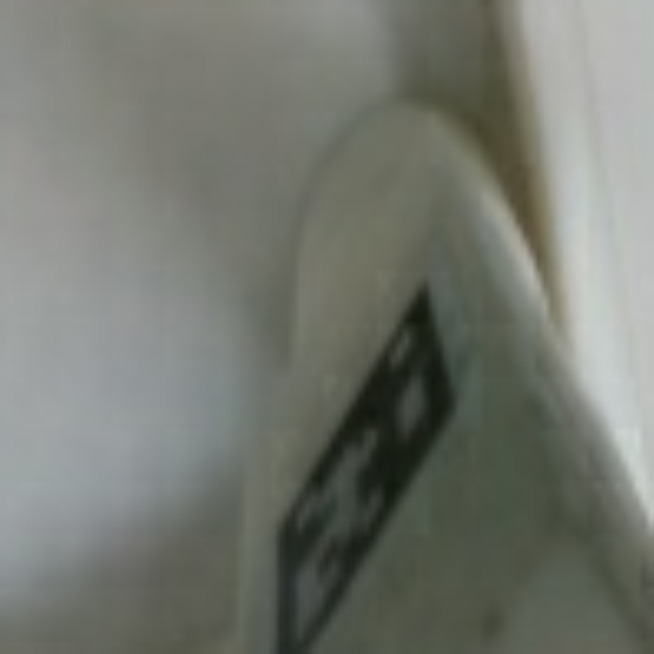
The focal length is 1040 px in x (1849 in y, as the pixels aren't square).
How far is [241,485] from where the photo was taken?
0.518 ft

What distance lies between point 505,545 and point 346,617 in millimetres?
19

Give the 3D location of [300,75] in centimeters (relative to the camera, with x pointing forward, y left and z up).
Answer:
(14.8, 0.4, 2.0)

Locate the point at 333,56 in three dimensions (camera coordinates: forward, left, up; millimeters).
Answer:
(148, -1, 21)

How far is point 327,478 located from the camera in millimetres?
99

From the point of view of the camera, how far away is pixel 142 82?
0.486 ft

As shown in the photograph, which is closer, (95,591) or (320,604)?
(320,604)

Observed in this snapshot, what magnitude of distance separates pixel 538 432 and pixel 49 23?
0.10 meters

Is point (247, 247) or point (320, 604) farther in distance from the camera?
point (247, 247)

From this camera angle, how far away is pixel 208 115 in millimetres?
149

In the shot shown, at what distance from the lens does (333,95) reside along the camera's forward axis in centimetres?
14.9

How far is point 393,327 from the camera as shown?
4.06 inches

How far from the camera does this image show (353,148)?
146 mm

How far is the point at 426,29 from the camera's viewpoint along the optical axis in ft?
0.48

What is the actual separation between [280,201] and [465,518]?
0.278 feet

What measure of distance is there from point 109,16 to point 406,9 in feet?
0.13

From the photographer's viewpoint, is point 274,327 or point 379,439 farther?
point 274,327

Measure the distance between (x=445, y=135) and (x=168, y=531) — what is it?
5.4 cm

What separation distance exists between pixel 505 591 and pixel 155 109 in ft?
0.32

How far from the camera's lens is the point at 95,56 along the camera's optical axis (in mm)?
148

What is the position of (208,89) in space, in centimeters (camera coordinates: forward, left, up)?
(14.8, 1.6, 1.8)
